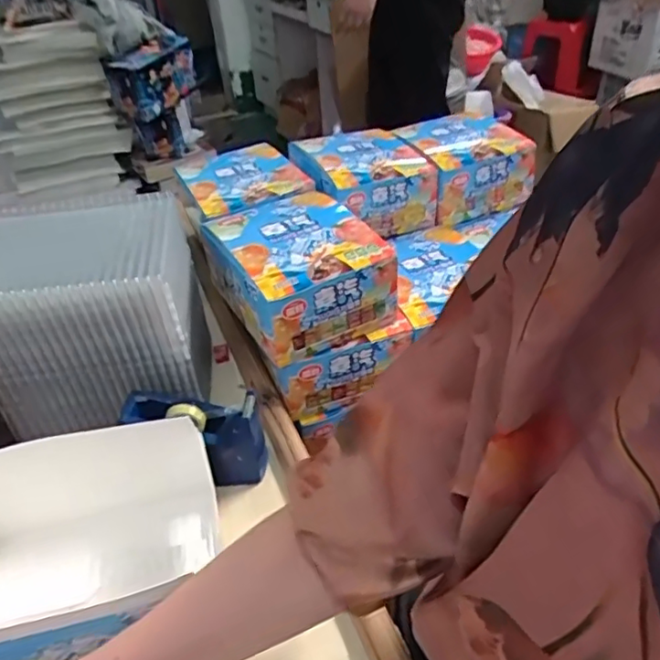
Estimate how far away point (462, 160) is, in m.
0.844
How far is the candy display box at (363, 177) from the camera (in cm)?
86.9
